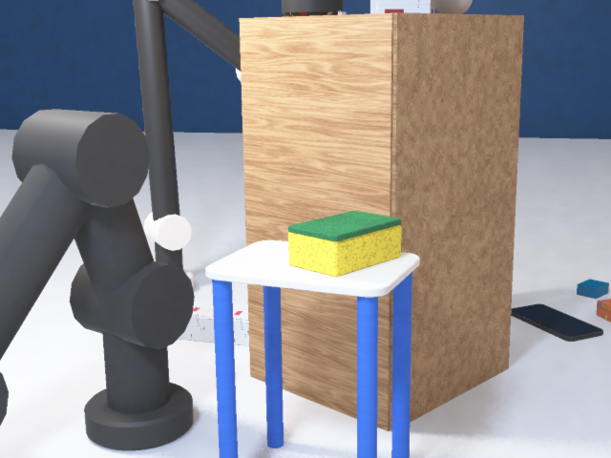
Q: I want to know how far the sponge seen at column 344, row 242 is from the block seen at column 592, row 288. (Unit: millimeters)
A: approximately 850 millimeters
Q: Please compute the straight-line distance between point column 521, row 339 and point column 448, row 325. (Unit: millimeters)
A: approximately 291 millimeters
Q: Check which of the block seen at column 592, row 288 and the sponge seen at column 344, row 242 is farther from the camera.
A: the block
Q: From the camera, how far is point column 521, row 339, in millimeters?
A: approximately 1282 millimeters
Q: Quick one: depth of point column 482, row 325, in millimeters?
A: approximately 1101 millimeters
